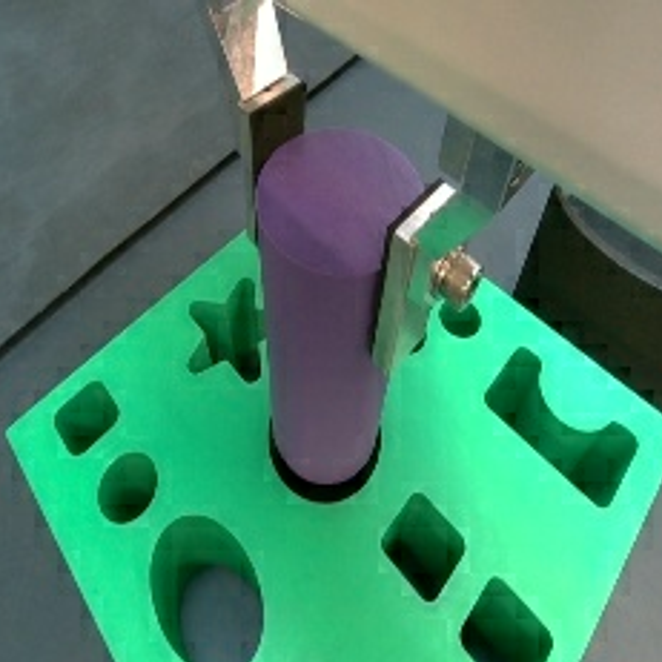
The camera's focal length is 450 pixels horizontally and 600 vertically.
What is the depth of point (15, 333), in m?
0.309
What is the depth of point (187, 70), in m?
0.374
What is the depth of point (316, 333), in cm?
13.2
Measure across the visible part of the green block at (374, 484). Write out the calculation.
True span ≈ 28.4 cm
Edges: (30, 484), (660, 484)
Apparent span = 660 − 30 = 630 px
